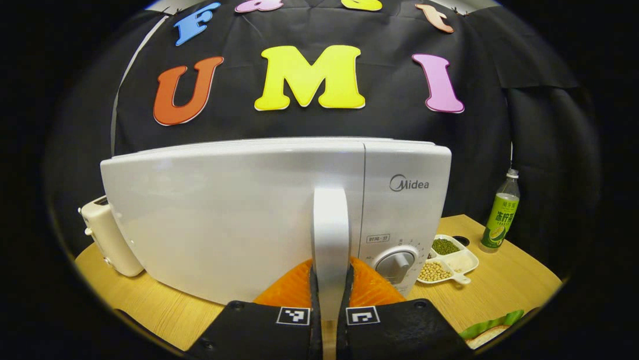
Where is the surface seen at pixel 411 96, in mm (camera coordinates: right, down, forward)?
(289, -303, 485)

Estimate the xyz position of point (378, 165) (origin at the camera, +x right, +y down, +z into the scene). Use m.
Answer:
(0.037, -0.010, 0.112)

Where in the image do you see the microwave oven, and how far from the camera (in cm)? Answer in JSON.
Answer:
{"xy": [264, 212], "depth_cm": 12.3}

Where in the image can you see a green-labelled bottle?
(499,212)

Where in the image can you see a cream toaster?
(104, 235)

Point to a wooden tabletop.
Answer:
(509,284)

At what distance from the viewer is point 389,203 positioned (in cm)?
11.9

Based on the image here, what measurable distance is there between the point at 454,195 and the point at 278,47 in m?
0.841

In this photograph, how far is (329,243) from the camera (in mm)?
100

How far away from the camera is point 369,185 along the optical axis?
116 mm

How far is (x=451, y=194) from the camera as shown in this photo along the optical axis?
0.530 m

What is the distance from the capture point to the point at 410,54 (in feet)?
1.519

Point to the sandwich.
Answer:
(488, 328)

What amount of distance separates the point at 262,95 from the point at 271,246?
1.741ft

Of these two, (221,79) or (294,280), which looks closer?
(294,280)

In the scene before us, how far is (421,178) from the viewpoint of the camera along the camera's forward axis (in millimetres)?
113

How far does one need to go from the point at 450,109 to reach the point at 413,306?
677 mm

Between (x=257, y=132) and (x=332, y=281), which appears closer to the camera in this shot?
(x=332, y=281)

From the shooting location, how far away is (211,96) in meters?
0.486

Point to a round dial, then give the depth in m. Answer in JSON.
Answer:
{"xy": [396, 265], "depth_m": 0.126}

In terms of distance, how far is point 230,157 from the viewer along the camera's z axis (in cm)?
11.4

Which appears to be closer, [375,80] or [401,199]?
[401,199]
